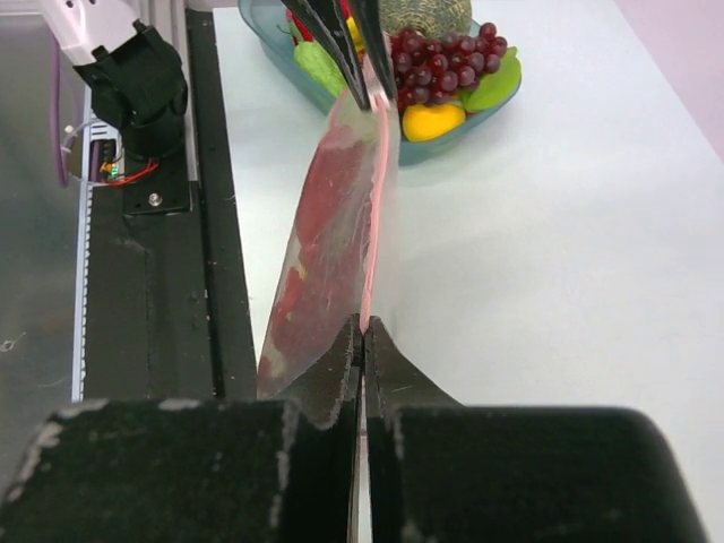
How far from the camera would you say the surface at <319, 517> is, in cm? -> Around 5.8 centimeters.
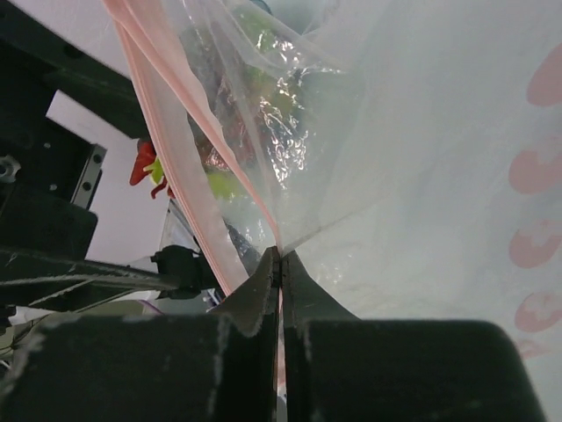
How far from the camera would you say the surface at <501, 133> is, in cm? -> Around 31.7 centimeters.
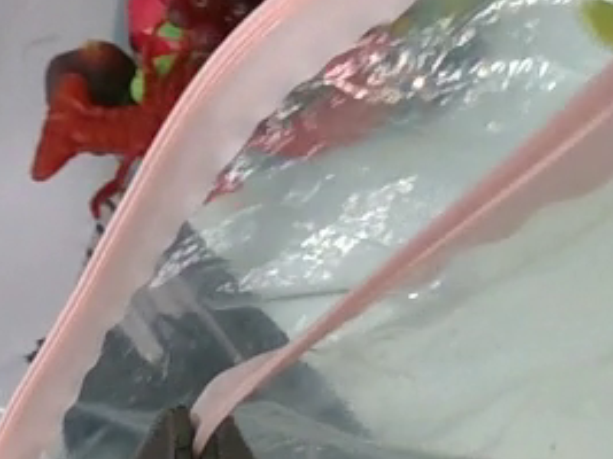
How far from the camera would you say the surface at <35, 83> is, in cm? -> Around 80.5 centimeters.
